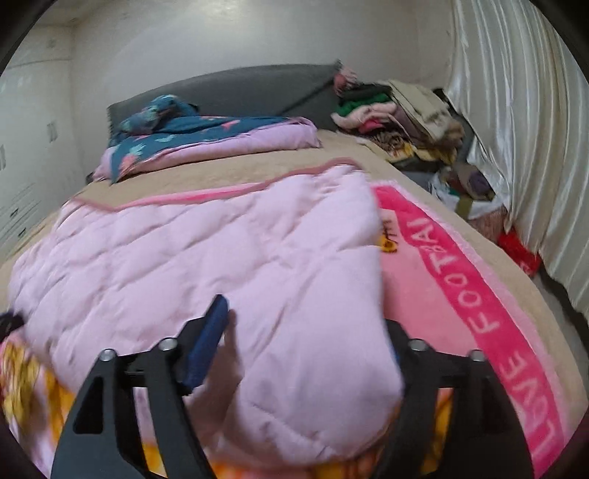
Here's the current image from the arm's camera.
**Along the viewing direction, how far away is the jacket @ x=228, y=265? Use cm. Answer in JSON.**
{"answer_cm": 15.5}

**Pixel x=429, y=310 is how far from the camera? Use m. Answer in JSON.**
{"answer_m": 0.229}

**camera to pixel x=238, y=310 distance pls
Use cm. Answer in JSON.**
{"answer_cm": 12.6}

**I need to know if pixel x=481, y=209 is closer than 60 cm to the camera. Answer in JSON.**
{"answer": false}

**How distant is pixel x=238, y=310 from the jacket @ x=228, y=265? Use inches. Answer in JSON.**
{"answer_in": 1.6}

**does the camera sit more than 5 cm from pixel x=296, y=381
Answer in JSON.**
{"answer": true}

